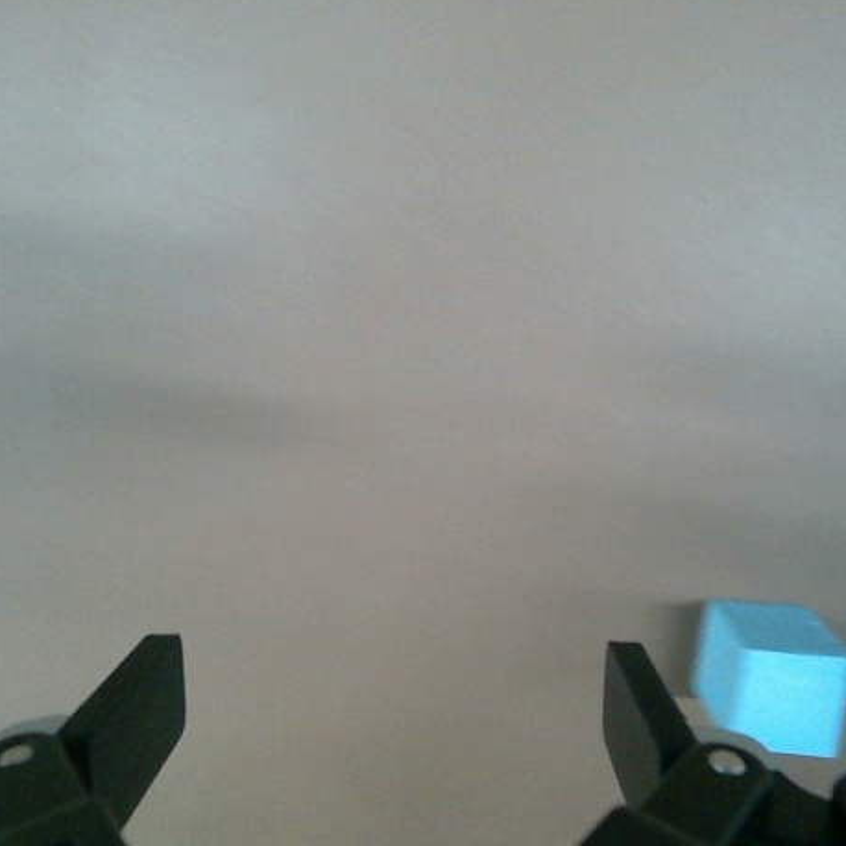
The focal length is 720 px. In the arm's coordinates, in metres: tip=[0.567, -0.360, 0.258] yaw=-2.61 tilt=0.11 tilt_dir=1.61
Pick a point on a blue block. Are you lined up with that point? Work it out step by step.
Blue block: pixel (773, 675)
Where the gripper would land: (444, 437)
Error right in the image: about 0.172 m
Error up in the image: about -0.116 m
Image right, in the arm's axes = (cos(yaw), sin(yaw)) = (cos(-2.61), sin(-2.61)) = (-0.862, -0.507)
Image up, in the arm's axes = (-sin(yaw), cos(yaw)) = (0.507, -0.862)
Move = error right * image right + error up * image up = 0.172 * (-0.862, -0.507) + (-0.116) * (0.507, -0.862) = (-0.207, 0.013) m
New position = tip + move = (0.567, -0.360) + (-0.207, 0.013) = (0.360, -0.347) m
Length of the move = sqrt((-0.207)^2 + 0.013^2) = 0.207 m
Lined up (within 0.02 m)? 0.207 >= 0.02, so no
